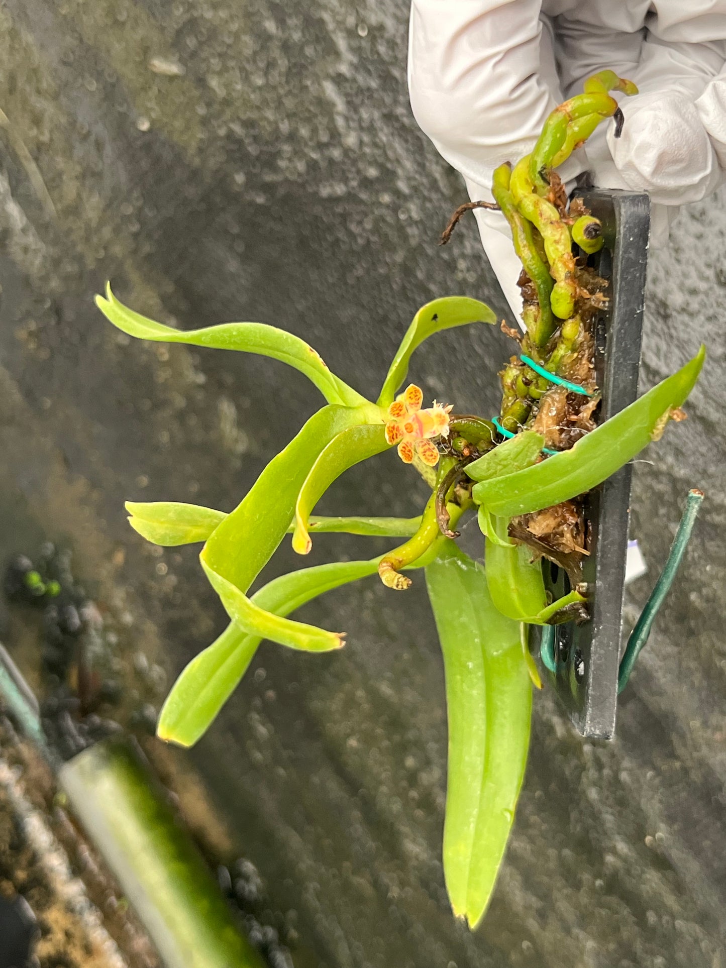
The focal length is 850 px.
Distance, the green strap-shaped leaf at x=478, y=728 to the black plastic mount at x=614, y=495?
A) 81 mm
B) 11 mm
C) 22 mm
D) 42 mm
A)

What depth would a depth sensor at the camera report for the black plastic mount?
A) 112 mm
B) 222 mm
C) 158 mm
B)

camera to the orange speckled flower distance pls
A) 340 mm
B) 143 mm
C) 220 mm
D) 92 mm
C)

Could you estimate how far the teal wire tie at x=660, y=588 is from the camera?
A) 124 mm
B) 33 mm
C) 240 mm
D) 64 mm
C)

If you stretched a string from the orange speckled flower at x=416, y=426 straight to the teal wire tie at x=660, y=588, how long would it be?
A) 85 mm
B) 59 mm
A)

Looking at this photo, is point x=675, y=49 farther from the camera than the green strap-shaped leaf at x=478, y=728?
A) No
B) Yes
B)

